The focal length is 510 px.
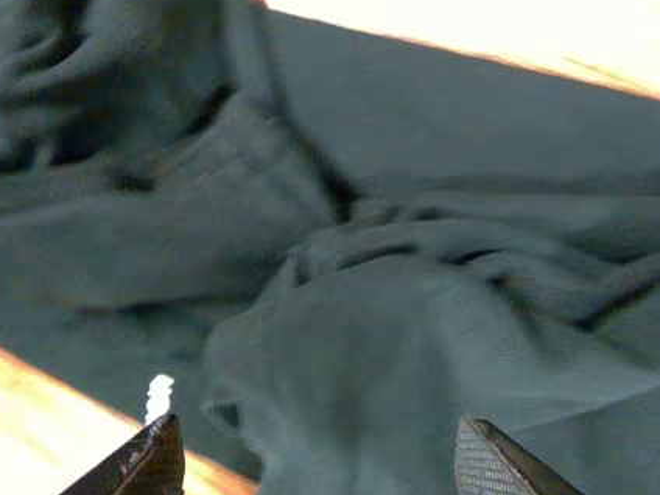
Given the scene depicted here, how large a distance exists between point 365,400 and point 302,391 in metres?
0.018

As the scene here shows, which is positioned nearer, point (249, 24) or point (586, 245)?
point (586, 245)

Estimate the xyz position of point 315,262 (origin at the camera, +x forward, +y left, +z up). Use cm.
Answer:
(14.9, 0.4, -0.4)

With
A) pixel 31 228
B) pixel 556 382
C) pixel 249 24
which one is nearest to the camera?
pixel 556 382

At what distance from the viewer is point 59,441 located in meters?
0.254

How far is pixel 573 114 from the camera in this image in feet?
0.529

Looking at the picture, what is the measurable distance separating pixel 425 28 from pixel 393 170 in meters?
0.048

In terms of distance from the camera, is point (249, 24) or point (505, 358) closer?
point (505, 358)

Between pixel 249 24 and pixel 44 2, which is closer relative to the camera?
pixel 44 2

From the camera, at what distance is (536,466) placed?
7.1 centimetres

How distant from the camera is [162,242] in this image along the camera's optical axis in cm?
15.6

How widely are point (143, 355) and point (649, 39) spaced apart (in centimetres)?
21.5

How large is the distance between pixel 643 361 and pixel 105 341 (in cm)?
19.8

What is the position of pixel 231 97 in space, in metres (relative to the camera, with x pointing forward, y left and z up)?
(0.174, 0.034, 0.052)

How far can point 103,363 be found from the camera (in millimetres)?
223

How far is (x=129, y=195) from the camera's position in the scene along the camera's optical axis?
0.156 m

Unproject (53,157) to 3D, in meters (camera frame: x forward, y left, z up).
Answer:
(0.170, 0.093, 0.030)

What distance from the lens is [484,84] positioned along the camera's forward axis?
16.8 centimetres

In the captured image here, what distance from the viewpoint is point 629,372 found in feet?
0.414

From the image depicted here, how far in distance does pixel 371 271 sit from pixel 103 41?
108mm

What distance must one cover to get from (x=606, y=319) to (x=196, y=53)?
0.150 meters

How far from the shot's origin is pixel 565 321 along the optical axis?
0.137 m

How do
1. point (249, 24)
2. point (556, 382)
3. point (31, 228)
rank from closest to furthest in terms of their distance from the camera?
point (556, 382)
point (31, 228)
point (249, 24)
